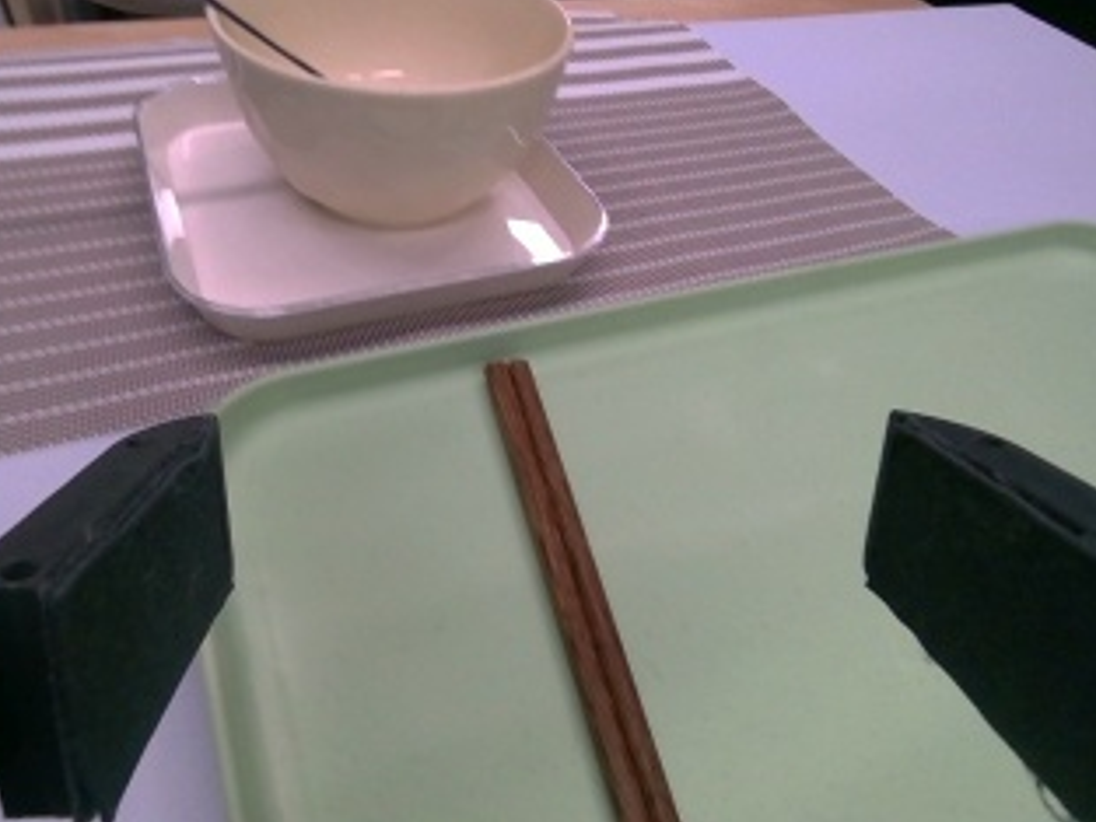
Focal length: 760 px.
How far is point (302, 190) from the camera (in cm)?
26.4
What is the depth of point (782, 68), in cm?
41.6
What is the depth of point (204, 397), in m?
0.223
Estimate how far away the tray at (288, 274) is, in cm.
27.8
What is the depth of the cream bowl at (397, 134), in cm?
24.1
